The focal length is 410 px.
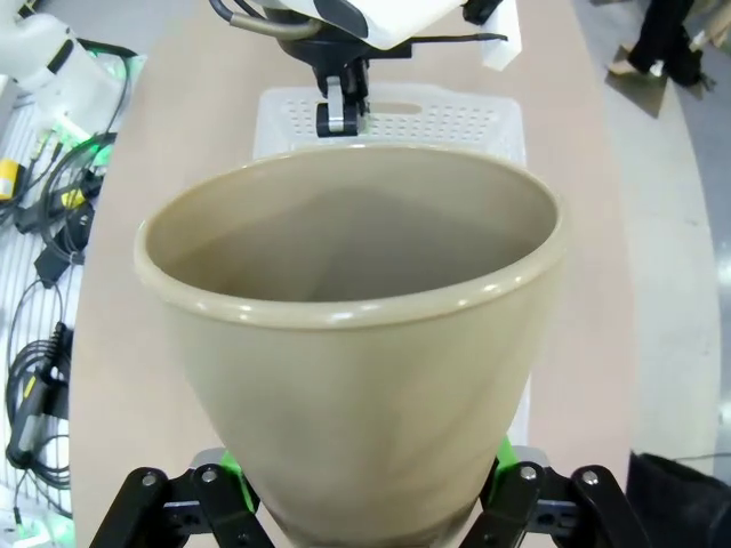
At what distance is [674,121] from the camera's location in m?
1.327

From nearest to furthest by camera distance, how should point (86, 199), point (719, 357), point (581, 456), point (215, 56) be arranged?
point (581, 456), point (215, 56), point (86, 199), point (719, 357)

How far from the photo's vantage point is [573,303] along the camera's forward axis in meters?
0.365

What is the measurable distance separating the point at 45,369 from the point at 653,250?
1715 millimetres

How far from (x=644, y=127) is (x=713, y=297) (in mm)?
733

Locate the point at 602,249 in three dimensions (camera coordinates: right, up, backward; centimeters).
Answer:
(23.8, 4.1, -37.3)

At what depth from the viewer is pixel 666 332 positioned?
1.192 metres

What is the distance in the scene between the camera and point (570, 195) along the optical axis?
384mm

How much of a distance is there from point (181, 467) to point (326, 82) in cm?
35.8

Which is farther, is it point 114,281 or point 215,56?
point 215,56

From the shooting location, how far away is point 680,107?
4.392ft

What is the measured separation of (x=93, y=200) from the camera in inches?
21.87

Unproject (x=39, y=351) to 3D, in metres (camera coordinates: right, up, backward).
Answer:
(-0.511, -0.095, -0.496)

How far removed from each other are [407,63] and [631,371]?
0.408 m

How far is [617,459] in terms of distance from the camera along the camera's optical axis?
1.098ft

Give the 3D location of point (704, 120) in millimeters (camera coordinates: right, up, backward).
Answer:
(1544, 780, -1325)

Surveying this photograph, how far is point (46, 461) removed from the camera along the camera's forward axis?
484 millimetres

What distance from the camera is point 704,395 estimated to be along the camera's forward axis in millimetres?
1141

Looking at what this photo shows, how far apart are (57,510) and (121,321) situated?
16.79 inches

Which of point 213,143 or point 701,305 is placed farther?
point 701,305

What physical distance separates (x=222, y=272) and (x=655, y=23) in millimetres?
1819

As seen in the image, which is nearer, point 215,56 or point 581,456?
point 581,456

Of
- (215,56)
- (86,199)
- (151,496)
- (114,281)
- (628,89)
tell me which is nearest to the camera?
(151,496)
